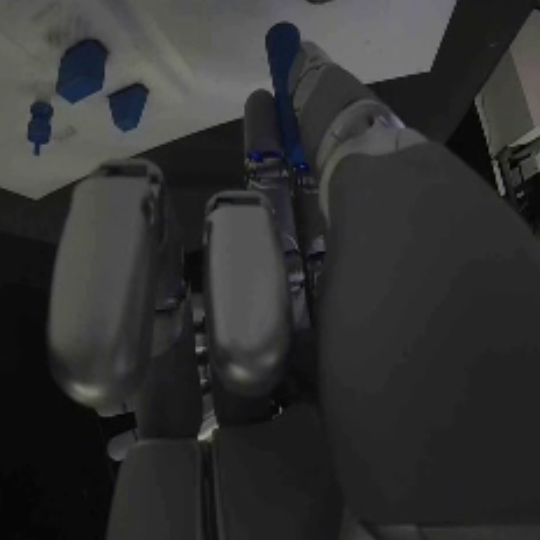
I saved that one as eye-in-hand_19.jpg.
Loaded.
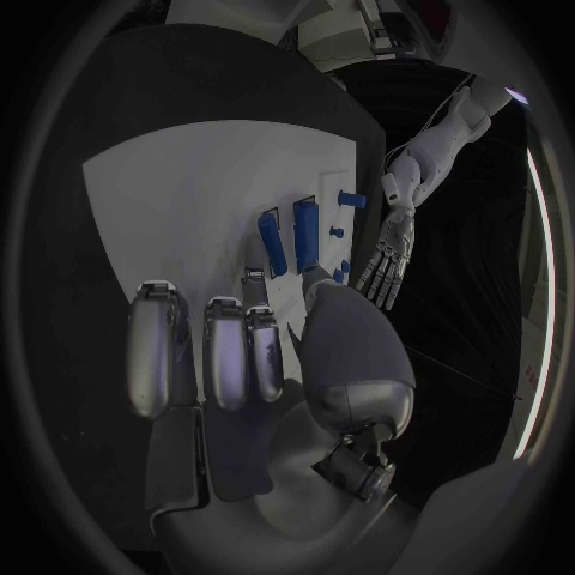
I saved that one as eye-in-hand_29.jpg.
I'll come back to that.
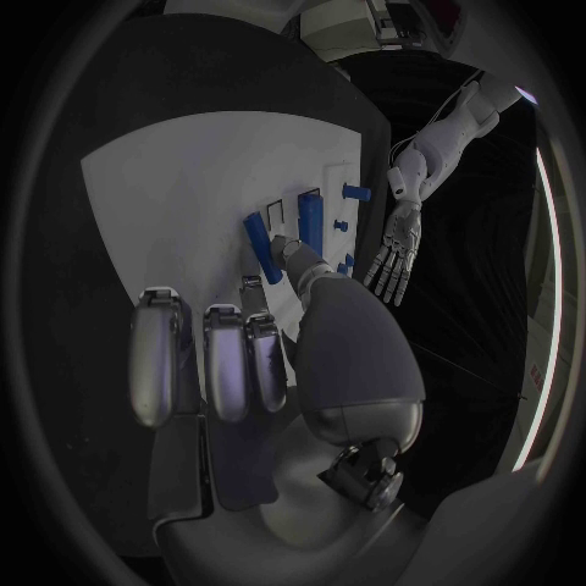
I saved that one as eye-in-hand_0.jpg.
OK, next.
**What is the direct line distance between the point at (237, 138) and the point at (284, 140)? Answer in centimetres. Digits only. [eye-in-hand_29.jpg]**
5.8

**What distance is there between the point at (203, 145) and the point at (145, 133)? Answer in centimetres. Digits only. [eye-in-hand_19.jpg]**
5.6

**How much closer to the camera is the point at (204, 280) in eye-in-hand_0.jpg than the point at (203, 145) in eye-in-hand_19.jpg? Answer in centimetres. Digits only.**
15.1

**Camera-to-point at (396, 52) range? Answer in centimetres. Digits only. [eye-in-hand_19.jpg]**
17.9

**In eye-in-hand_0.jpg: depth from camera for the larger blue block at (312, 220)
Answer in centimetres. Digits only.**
15.9

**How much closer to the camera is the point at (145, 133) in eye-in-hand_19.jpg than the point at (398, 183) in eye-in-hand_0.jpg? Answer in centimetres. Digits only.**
6.4

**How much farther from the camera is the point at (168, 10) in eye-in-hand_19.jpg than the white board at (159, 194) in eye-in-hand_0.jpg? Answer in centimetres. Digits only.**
4.6

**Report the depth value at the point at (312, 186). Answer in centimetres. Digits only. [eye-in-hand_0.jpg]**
18.8

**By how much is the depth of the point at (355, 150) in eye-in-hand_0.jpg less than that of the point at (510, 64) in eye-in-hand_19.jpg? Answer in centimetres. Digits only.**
71.0

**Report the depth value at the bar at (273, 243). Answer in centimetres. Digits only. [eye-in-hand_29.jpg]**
13.8

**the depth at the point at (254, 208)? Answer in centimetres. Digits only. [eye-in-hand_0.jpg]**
13.8

